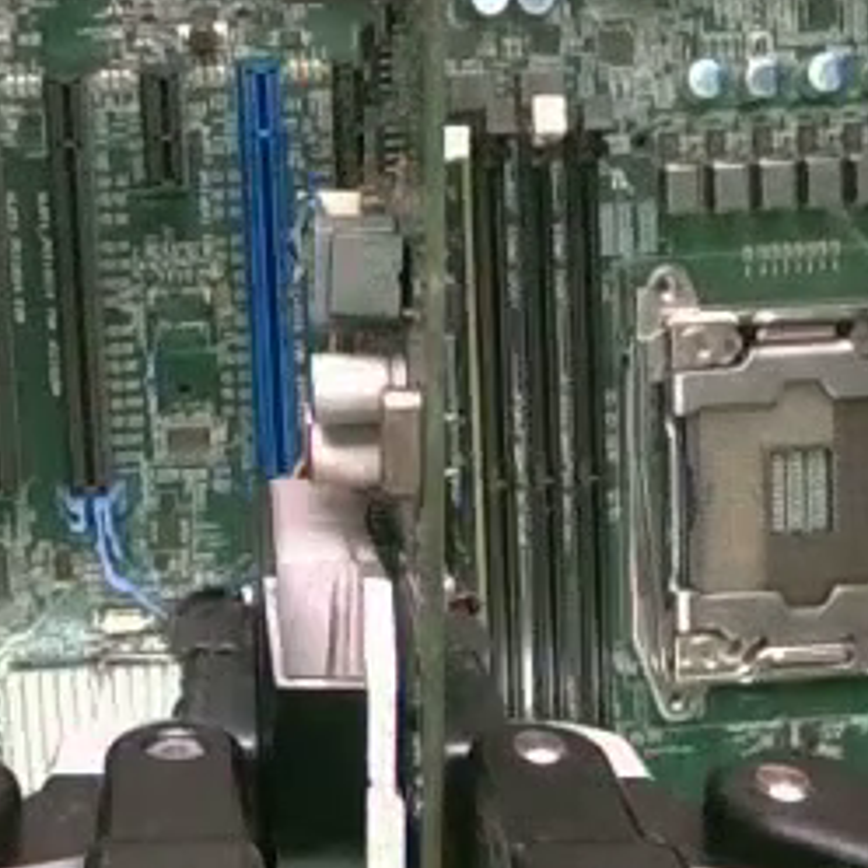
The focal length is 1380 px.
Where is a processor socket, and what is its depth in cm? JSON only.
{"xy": [799, 491], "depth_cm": 30.4}
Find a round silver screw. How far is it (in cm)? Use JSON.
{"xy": [785, 785], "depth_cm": 10.4}
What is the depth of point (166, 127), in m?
0.292
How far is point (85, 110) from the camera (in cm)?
29.6
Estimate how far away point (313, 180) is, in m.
0.297
